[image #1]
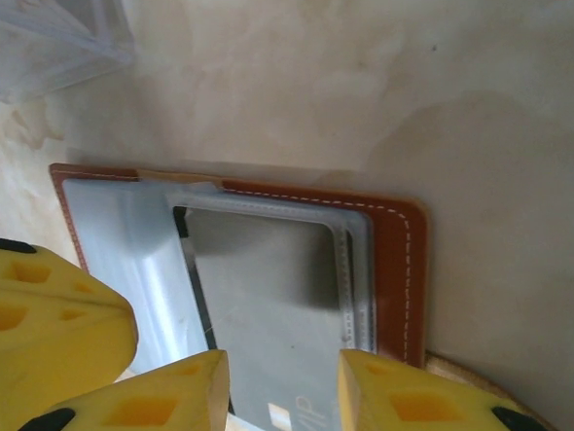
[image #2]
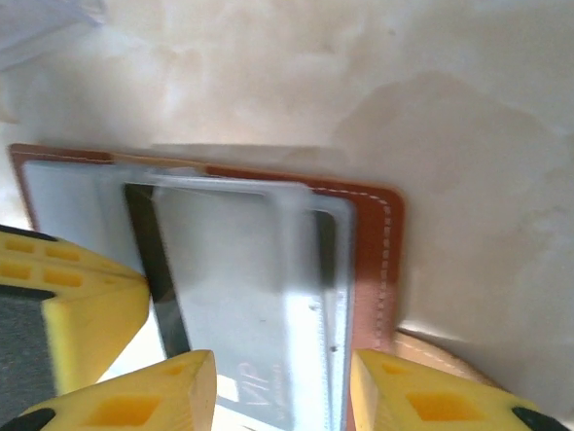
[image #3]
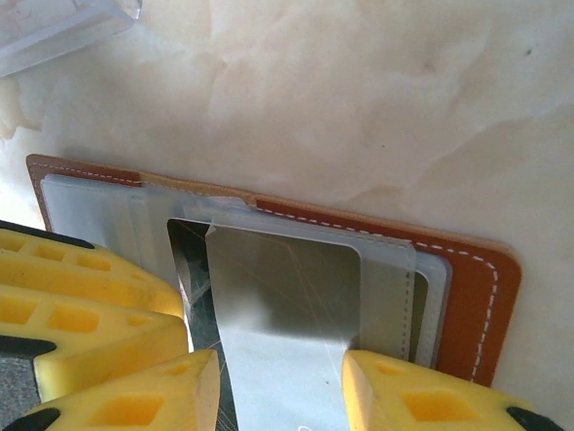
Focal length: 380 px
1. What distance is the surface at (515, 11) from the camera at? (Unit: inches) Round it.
2 inches
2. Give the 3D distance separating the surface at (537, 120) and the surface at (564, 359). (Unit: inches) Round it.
2 inches
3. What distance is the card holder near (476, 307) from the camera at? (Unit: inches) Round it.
3 inches
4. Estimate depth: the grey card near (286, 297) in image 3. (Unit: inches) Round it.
4 inches
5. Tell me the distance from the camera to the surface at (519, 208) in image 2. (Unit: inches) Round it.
3 inches
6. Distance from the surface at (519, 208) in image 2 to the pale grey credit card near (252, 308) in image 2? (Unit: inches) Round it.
3 inches
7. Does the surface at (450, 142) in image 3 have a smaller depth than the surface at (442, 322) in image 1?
Yes
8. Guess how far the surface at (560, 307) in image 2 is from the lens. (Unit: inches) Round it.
3 inches
